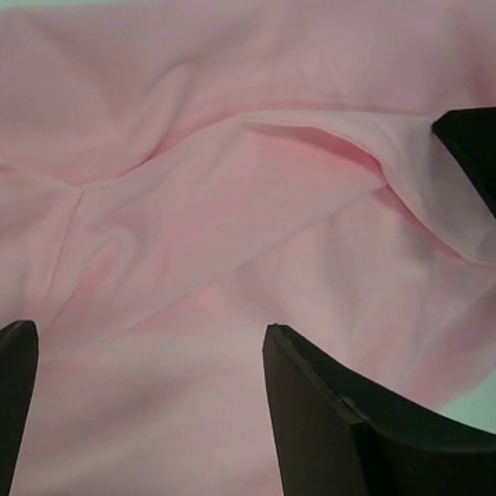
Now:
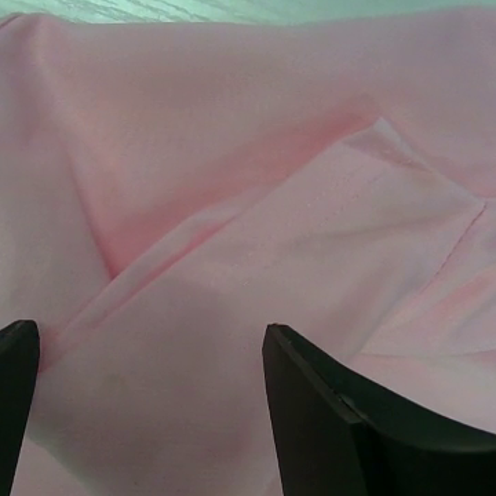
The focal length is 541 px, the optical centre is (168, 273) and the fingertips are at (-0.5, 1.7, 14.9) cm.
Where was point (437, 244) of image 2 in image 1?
[46, 239]
